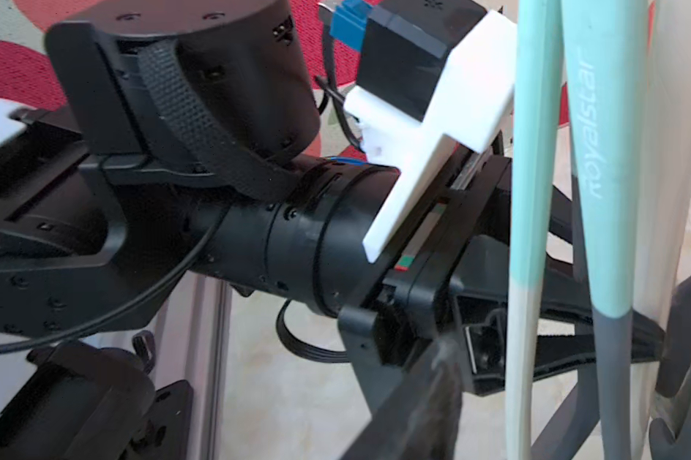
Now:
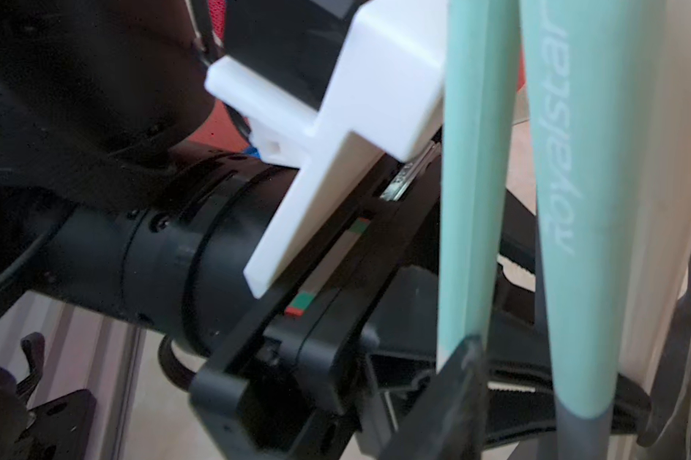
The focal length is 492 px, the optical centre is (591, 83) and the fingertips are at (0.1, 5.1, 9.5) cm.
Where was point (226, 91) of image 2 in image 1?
[359, 110]
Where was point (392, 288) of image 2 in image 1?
[468, 251]
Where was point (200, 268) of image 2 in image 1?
[323, 246]
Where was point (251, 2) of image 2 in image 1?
[379, 51]
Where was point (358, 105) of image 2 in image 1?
[449, 116]
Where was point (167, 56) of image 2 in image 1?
[294, 89]
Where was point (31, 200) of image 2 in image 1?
[194, 202]
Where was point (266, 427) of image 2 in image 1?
[388, 348]
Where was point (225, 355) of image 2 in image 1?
[358, 297]
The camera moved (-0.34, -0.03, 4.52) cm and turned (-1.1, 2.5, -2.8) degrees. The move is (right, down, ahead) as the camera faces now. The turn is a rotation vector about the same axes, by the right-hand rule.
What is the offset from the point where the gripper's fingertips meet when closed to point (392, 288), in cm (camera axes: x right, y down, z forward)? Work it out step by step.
Match in image 1: (468, 251)
Lens distortion: small
Corrected for the turn = (468, 251) rotated by (1.1, -2.5, 2.8) degrees = (438, 236)
Disparity in y = 236 − 288 = -52 px
Pixels from centre = 236 − 83 = 153 px
Depth = (focal length × move down − pixels from centre × move ahead) / disparity = (492 × (-0.03) − 153 × 4.52) / (-52) = (-14.76 − 691.56) / (-52) = -706.32 / (-52) = 13.6 cm
Right of the camera ≈ -5.5 cm
Down from the camera ≈ 5.3 cm
From the fingertips = (right, down, depth) − fingertips = (-5.5, 5.3, 13.6) − (0.1, 5.1, 9.5) = (-5.6, 0.2, 4.1) cm
Would the fingertips close on that exact spot? no
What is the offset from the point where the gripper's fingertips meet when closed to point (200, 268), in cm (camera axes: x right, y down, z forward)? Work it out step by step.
Match in image 1: (323, 246)
Lens distortion: small
Corrected for the turn = (323, 246) rotated by (1.1, -2.5, 2.8) degrees = (289, 226)
Disparity in x = 289 − 200 = 89 px
Pixels from centre = 289 − 591 = -302 px
Depth = (focal length × move right − pixels from centre × move ahead) / disparity = (492 × (-0.34) − (-302) × 4.52) / 89 = (-167.28 − (-1365.04)) / 89 = 1197.76 / 89 = 13.5 cm
Right of the camera ≈ -10.8 cm
Down from the camera ≈ 4.8 cm
From the fingertips = (right, down, depth) − fingertips = (-10.8, 4.8, 13.5) − (0.1, 5.1, 9.5) = (-10.9, -0.3, 4.0) cm
Would the fingertips close on that exact spot? no
